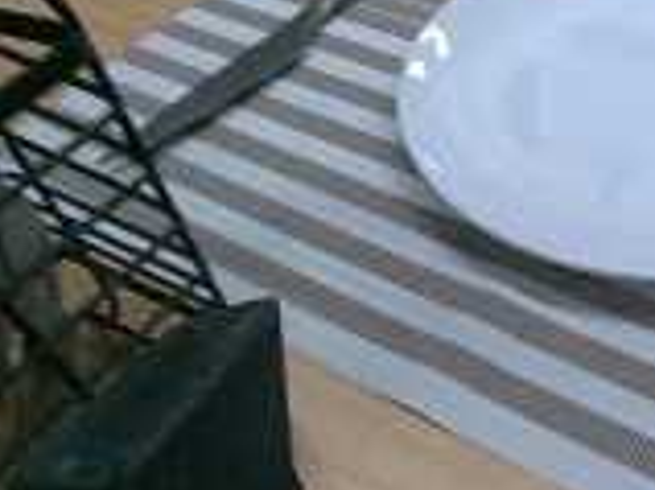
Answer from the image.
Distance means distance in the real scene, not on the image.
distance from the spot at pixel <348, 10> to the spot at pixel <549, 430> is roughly 23.8 cm
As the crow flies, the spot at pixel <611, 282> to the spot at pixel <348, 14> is 19.7 cm.
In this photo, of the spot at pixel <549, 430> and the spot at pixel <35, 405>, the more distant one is the spot at pixel <35, 405>.
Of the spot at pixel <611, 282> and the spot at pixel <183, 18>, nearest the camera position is the spot at pixel <611, 282>.
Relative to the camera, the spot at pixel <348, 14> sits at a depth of 41.4 cm.
